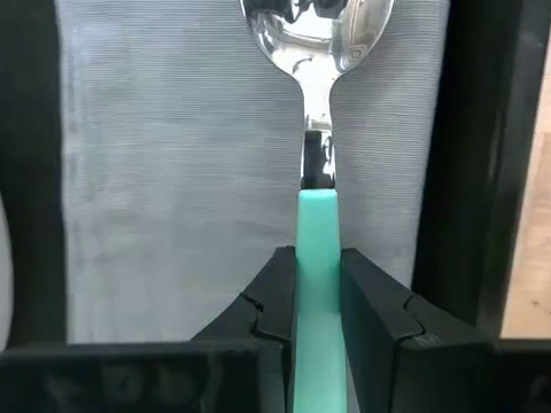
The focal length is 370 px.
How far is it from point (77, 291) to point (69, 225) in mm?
26

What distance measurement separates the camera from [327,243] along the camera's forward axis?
96 mm

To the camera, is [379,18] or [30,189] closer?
[379,18]

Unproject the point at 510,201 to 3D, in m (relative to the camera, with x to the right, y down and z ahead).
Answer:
(0.064, -0.001, 0.099)

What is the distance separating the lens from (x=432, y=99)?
0.349 ft

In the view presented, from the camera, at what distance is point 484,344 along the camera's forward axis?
3.6cm

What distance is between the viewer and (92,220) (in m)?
0.14

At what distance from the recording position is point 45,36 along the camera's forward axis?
13.5 centimetres

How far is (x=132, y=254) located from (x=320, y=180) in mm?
77

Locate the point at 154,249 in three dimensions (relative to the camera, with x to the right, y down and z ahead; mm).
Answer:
(-43, 15, 134)

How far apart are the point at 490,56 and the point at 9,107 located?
164mm

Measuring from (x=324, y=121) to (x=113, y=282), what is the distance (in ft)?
0.32

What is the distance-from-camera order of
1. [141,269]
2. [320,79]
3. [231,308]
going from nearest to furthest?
[231,308] → [320,79] → [141,269]

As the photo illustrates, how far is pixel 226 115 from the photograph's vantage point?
122 millimetres

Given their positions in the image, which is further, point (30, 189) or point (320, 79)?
point (30, 189)

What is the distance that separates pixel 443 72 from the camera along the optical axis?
0.11 m

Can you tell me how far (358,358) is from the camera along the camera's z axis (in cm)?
8.0

